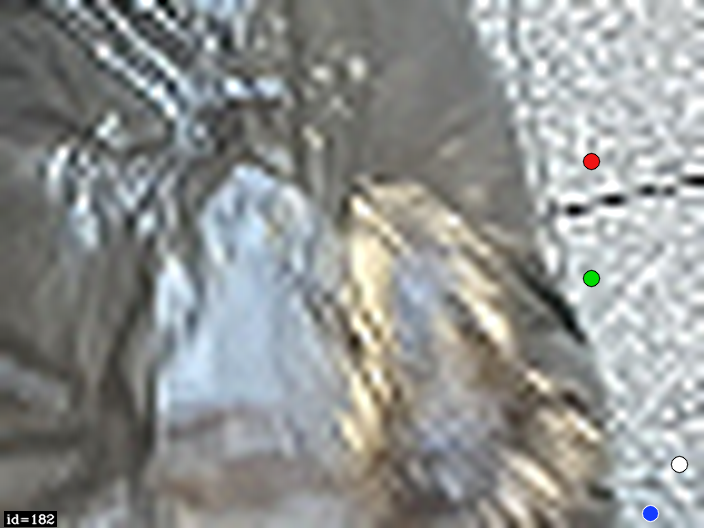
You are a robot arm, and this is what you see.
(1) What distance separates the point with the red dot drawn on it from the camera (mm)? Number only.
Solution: 918
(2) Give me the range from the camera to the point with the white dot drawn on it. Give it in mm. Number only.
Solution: 945
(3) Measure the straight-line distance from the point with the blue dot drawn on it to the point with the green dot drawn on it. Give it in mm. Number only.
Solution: 243
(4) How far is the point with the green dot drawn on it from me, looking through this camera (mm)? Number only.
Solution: 924
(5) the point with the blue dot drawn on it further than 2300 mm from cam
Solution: no
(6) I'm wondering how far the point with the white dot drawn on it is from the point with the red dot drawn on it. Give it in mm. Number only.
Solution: 319
